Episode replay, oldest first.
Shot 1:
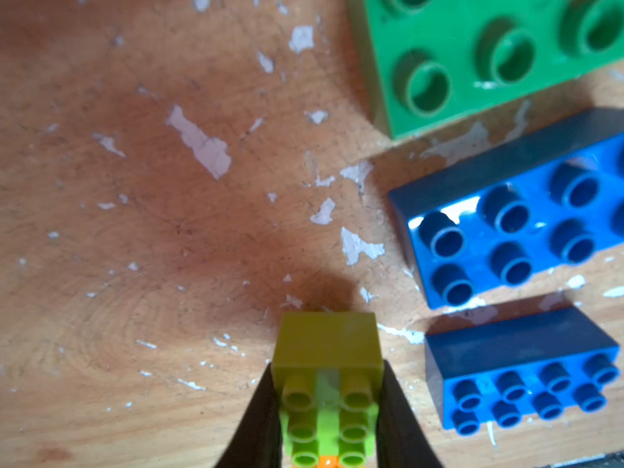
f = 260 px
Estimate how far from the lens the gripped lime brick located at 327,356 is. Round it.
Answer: Approx. 3 inches.
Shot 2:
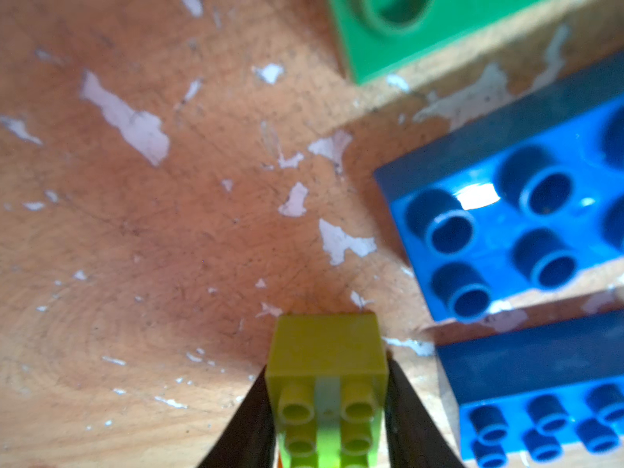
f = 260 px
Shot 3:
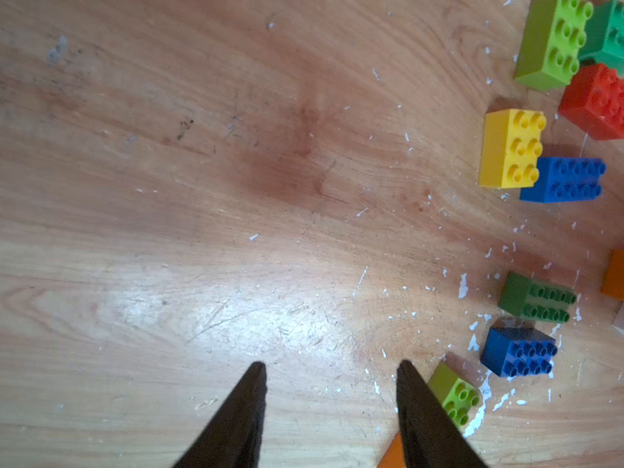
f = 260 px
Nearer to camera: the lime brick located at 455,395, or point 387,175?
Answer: Point 387,175.
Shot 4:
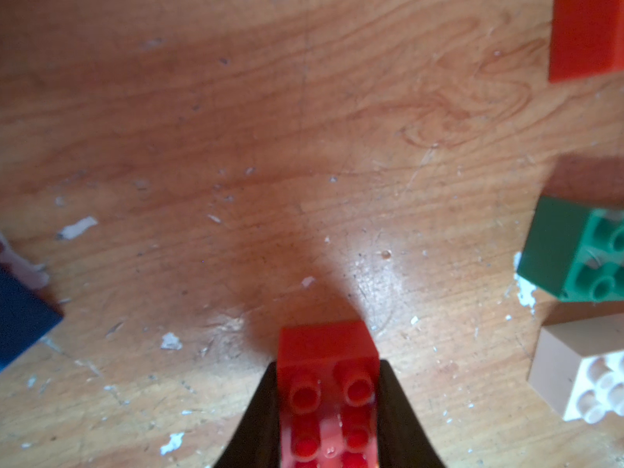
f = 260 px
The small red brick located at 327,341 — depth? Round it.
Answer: Approx. 3 inches.
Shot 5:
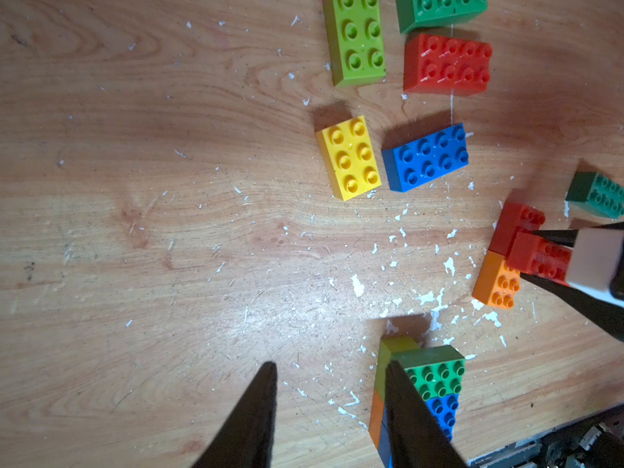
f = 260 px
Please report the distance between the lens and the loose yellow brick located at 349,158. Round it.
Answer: Approx. 7 inches.
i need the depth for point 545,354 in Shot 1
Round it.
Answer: Approx. 4 inches.
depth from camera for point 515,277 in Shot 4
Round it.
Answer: Approx. 4 inches.
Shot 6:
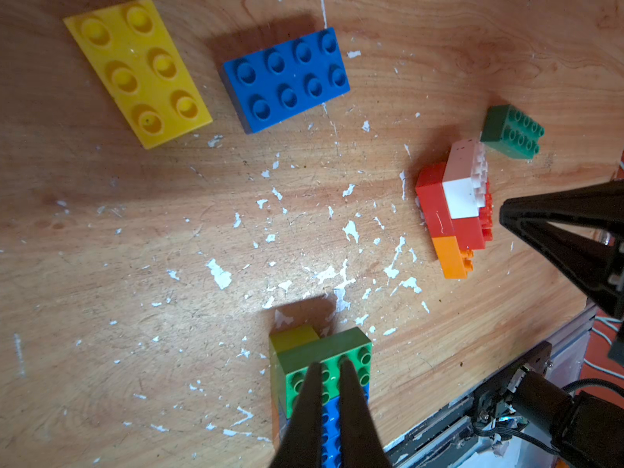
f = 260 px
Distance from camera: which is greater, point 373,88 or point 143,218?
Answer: Point 373,88.
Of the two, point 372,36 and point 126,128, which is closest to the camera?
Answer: Point 126,128.
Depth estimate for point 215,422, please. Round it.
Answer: Approx. 8 inches.
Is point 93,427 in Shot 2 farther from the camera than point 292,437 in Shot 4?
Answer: Yes.
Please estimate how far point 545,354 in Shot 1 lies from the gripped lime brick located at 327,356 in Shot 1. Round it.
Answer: Approx. 3 inches.
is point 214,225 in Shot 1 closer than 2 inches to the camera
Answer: No.
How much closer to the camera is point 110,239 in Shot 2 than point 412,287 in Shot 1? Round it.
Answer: 1 inch.
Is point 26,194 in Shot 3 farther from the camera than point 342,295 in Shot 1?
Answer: Yes.
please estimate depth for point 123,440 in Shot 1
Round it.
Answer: Approx. 5 inches.
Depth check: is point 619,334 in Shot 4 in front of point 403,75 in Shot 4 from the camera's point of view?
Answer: No.
